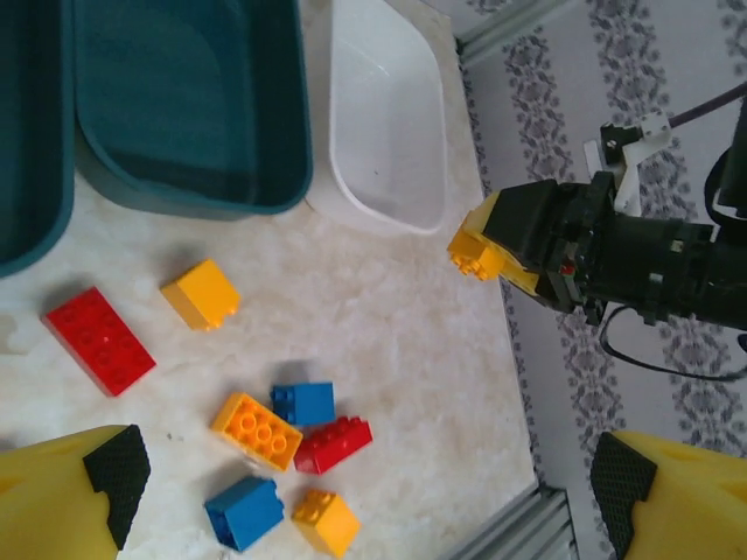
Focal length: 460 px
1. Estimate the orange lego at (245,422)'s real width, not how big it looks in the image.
3.3cm
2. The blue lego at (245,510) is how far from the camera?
31.0cm
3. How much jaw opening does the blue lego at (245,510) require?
4.9cm
